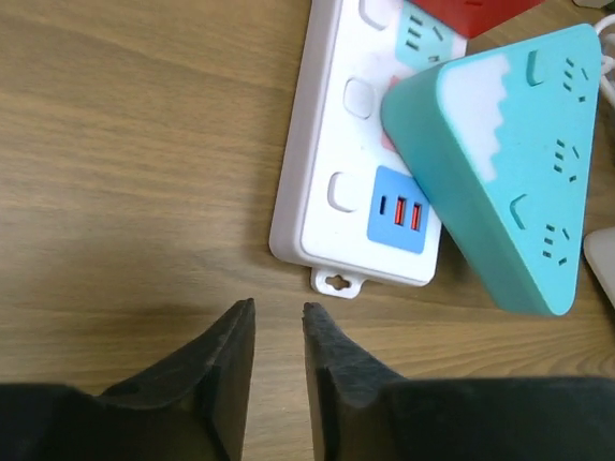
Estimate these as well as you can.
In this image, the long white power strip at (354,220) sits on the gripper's right.
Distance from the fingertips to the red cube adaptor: 166 mm.
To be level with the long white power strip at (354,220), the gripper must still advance 45 mm.
